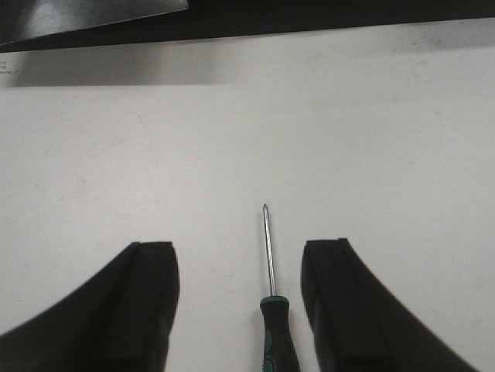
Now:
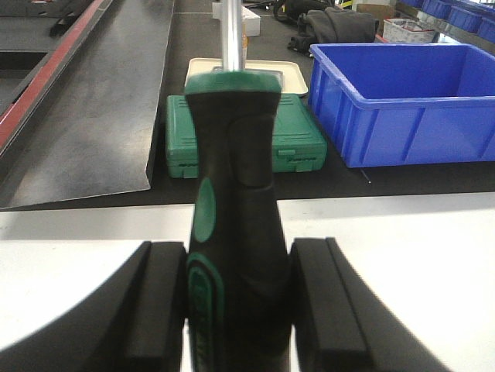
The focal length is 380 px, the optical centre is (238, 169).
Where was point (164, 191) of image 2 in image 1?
[211, 18]
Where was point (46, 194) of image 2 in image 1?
[53, 22]
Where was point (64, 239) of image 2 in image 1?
[87, 85]
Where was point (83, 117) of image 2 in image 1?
out of view
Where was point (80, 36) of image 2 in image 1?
out of view
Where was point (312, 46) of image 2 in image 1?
out of view
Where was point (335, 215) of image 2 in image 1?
[459, 47]
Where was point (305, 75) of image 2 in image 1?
out of view
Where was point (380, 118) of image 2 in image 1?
out of view
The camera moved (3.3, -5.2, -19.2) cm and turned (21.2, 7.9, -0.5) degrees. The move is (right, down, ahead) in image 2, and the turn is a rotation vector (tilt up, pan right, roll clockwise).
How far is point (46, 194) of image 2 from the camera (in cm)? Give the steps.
In image 1: (53, 22)
Lens distortion: small
Without the rotation = (53, 22) rotated by (-21.2, -7.9, 0.5) degrees = (0, 162)
Shift in x = 0 − 46 = -46 px
Pixels from centre = 0 − 238 = -238 px
Depth = (focal length × move right − pixels from centre × move ahead) ÷ shift = (380 × 3.3 − (-238) × (-19.2)) ÷ (-46) = (1254 − 4569.6) ÷ (-46) = -3315.6 ÷ (-46) = 72.1 cm
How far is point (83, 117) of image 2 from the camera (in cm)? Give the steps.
In image 1: out of view, so can't triangulate
Depth ≈ 96.0 cm
